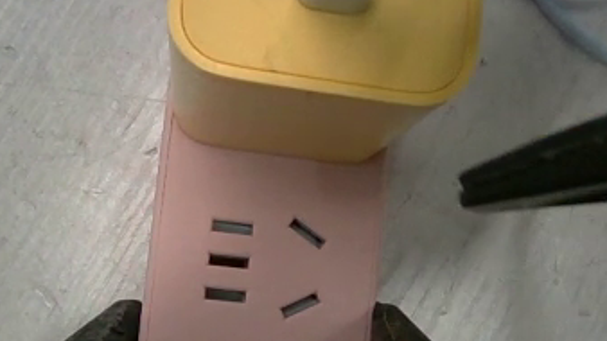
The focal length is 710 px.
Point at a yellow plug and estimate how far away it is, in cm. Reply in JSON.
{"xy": [273, 74], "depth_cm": 9.4}
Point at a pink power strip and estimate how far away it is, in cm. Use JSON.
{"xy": [266, 239], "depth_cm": 13.3}
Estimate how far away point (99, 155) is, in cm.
15.7
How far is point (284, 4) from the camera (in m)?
0.094
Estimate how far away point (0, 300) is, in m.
0.152
